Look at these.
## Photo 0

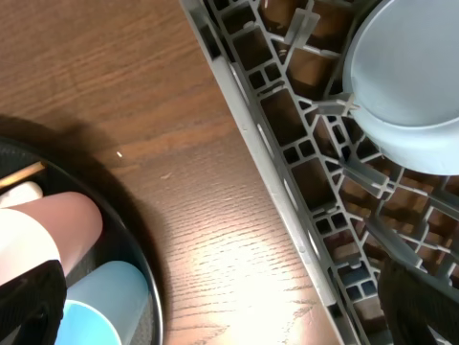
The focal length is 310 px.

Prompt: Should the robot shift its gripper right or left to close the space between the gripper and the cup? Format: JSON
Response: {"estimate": "left"}

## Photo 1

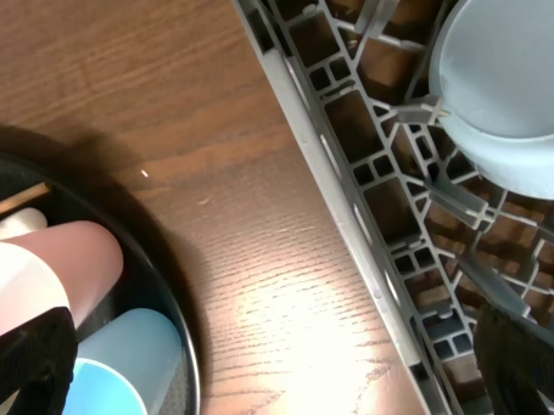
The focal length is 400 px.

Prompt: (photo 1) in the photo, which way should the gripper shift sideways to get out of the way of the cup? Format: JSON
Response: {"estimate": "right"}

